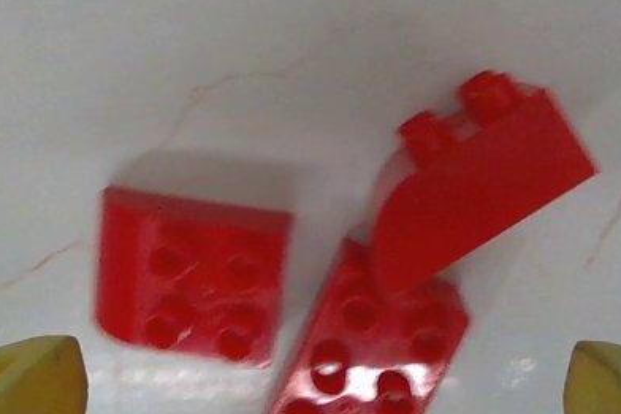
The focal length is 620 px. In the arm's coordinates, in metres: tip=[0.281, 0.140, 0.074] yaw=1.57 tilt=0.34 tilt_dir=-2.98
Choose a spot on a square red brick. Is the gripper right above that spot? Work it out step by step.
Square red brick: at (197, 276)
Going straight down, the gripper lands at: (338, 281)
Gap right in the picture ≈ -0.031 m
Gap up in the picture ≈ 0.000 m
Picture right, in the arm's axes = (cos(yaw), sin(yaw)) = (cos(1.57), sin(1.57)) = (0.001, 1.000)
Picture up, in the arm's axes = (-sin(yaw), cos(yaw)) = (-1.000, 0.001)
Move = gap right * picture right + gap up * picture up = -0.031 * (0.001, 1.000) + 0.000 * (-1.000, 0.001) = (0.000, -0.031) m
New position = tip + move = (0.281, 0.140) + (0.000, -0.031) = (0.281, 0.109) m
Distance to move = sqrt(0.000^2 + (-0.031)^2) = 0.031 m
Lined up (within 0.02 m)? 0.031 >= 0.02, so no
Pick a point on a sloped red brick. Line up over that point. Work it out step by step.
Sloped red brick: at (482, 180)
Going straight down, the gripper lands at: (338, 281)
Gap right in the picture ≈ 0.028 m
Gap up in the picture ≈ 0.024 m
Picture right, in the arm's axes = (cos(yaw), sin(yaw)) = (cos(1.57), sin(1.57)) = (0.001, 1.000)
Picture up, in the arm's axes = (-sin(yaw), cos(yaw)) = (-1.000, 0.001)
Move = gap right * picture right + gap up * picture up = 0.028 * (0.001, 1.000) + 0.024 * (-1.000, 0.001) = (-0.024, 0.028) m
New position = tip + move = (0.281, 0.140) + (-0.024, 0.028) = (0.257, 0.168) m
Distance to move = sqrt((-0.024)^2 + 0.028^2) = 0.037 m
Lined up before moving (within 0.02 m)? 0.037 >= 0.02, so no
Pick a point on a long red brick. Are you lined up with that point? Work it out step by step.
Long red brick: at (357, 400)
Going straight down, the gripper lands at: (338, 281)
Gap right in the picture ≈ 0.004 m
Gap up in the picture ≈ -0.028 m
Picture right, in the arm's axes = (cos(yaw), sin(yaw)) = (cos(1.57), sin(1.57)) = (0.001, 1.000)
Picture up, in the arm's axes = (-sin(yaw), cos(yaw)) = (-1.000, 0.001)
Move = gap right * picture right + gap up * picture up = 0.004 * (0.001, 1.000) + (-0.028) * (-1.000, 0.001) = (0.028, 0.004) m
New position = tip + move = (0.281, 0.140) + (0.028, 0.004) = (0.309, 0.144) m
Distance to move = sqrt(0.028^2 + 0.004^2) = 0.028 m
Lined up (within 0.02 m)? 0.028 >= 0.02, so no
